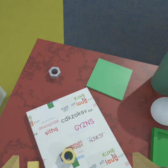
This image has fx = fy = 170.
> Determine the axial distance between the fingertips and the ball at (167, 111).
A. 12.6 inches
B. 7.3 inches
B
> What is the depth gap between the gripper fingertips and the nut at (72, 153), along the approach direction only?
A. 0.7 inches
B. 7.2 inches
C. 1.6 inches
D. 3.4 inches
B
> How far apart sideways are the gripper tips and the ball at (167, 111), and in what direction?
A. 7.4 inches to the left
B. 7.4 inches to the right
B
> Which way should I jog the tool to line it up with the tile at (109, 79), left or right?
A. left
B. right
B
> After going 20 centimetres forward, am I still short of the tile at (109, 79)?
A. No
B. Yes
B
